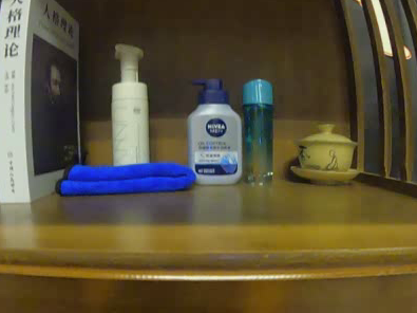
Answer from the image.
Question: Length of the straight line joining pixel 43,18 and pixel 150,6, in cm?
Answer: 22.2 cm.

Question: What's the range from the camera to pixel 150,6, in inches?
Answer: 20.0 in.

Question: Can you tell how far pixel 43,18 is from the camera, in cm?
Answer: 32.7 cm.

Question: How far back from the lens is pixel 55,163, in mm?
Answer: 357 mm.

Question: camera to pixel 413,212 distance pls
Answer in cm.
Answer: 23.5 cm.

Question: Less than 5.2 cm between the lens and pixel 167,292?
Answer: No.

